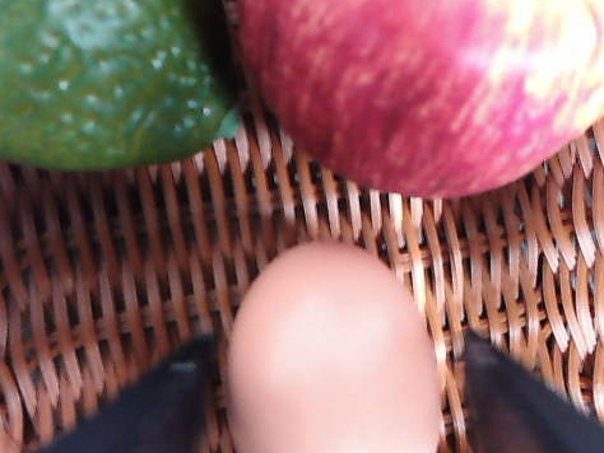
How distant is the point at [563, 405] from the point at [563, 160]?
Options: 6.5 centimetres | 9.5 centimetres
6.5 centimetres
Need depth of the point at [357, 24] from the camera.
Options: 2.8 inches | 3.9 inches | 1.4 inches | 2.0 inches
2.8 inches
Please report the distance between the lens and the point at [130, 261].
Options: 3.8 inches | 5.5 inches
5.5 inches
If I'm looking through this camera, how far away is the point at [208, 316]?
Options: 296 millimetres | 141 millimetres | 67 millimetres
141 millimetres
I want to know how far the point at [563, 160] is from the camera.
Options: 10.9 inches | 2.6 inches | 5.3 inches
5.3 inches
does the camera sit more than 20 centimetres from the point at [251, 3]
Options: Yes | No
No
